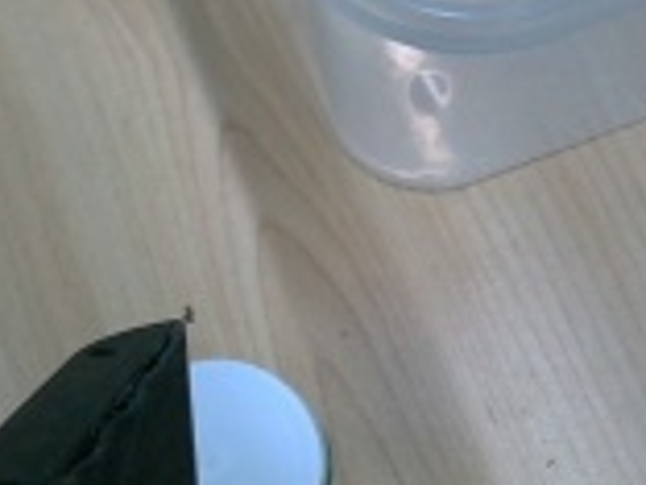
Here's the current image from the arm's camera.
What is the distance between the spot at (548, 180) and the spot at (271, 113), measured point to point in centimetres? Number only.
7.4

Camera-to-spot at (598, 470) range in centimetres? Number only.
21.2

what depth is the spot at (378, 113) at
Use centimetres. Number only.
23.9

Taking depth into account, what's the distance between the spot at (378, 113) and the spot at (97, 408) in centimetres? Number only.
16.9

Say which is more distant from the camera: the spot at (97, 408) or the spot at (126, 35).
spot at (126, 35)

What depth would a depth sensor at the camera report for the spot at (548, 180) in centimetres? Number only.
23.3

